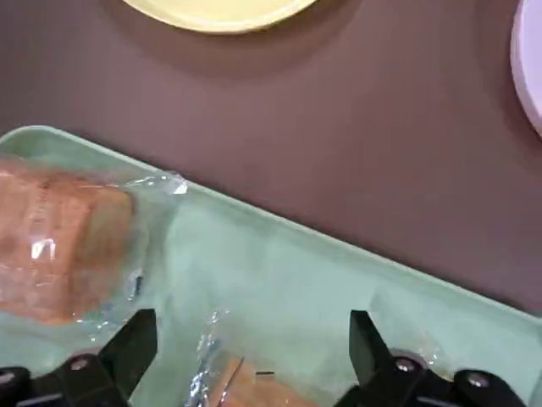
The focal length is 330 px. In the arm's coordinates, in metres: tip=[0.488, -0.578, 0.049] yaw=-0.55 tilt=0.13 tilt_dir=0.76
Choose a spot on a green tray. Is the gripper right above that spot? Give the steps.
Green tray: at (289, 281)
Spot straight below the gripper: (258, 289)
Error right in the image ≈ 0.019 m
Error up in the image ≈ 0.003 m
Image right, in the arm's axes = (cos(yaw), sin(yaw)) = (cos(-0.55), sin(-0.55)) = (0.853, -0.523)
Image up, in the arm's axes = (-sin(yaw), cos(yaw)) = (0.523, 0.853)
Move = error right * image right + error up * image up = 0.019 * (0.853, -0.523) + 0.003 * (0.523, 0.853) = (0.018, -0.007) m
Goal = tip + move = (0.488, -0.578) + (0.018, -0.007) = (0.506, -0.585) m
Distance to move = sqrt(0.018^2 + (-0.007)^2) = 0.019 m
Lined up (within 0.02 m)? 0.019 < 0.02, so yes
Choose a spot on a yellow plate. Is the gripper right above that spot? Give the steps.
Yellow plate: at (206, 16)
Spot straight below the gripper: (258, 289)
Error right in the image ≈ -0.031 m
Error up in the image ≈ 0.165 m
Image right, in the arm's axes = (cos(yaw), sin(yaw)) = (cos(-0.55), sin(-0.55)) = (0.853, -0.523)
Image up, in the arm's axes = (-sin(yaw), cos(yaw)) = (0.523, 0.853)
Move = error right * image right + error up * image up = -0.031 * (0.853, -0.523) + 0.165 * (0.523, 0.853) = (0.060, 0.157) m
Goal = tip + move = (0.488, -0.578) + (0.060, 0.157) = (0.548, -0.421) m
Distance to move = sqrt(0.060^2 + 0.157^2) = 0.168 m
Lined up (within 0.02 m)? 0.168 >= 0.02, so no
